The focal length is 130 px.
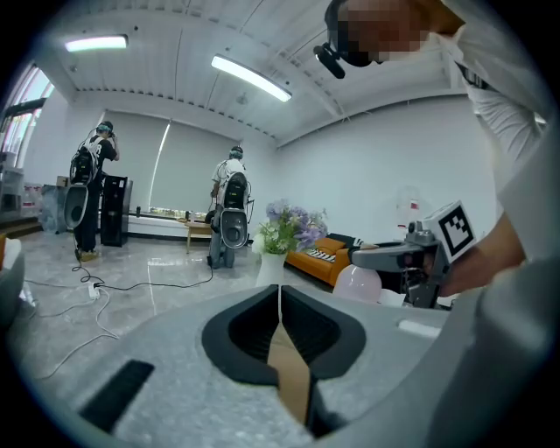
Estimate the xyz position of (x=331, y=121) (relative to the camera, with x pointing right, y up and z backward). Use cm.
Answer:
(98.6, 197.9, -214.3)

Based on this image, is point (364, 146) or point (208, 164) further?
point (208, 164)

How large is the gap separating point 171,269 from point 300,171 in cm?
300.2

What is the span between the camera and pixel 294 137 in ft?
9.823

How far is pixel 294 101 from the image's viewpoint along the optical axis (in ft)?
6.605

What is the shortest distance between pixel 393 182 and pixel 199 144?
3926mm

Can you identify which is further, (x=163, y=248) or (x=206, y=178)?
(x=206, y=178)

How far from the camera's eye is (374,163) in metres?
1.680

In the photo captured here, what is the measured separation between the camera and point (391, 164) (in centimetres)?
148.8

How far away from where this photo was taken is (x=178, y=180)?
2.507 m

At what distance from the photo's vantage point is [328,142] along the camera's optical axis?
2364mm

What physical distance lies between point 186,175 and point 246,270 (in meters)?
2.570

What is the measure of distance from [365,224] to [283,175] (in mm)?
2421

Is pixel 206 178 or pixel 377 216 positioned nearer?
pixel 377 216

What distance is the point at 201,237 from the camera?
2816 mm

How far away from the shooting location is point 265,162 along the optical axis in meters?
3.505

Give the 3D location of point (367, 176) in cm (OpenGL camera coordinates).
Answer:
(134.2, 69.9, -177.1)

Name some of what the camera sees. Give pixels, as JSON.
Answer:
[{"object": "bottle", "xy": [358, 282]}]
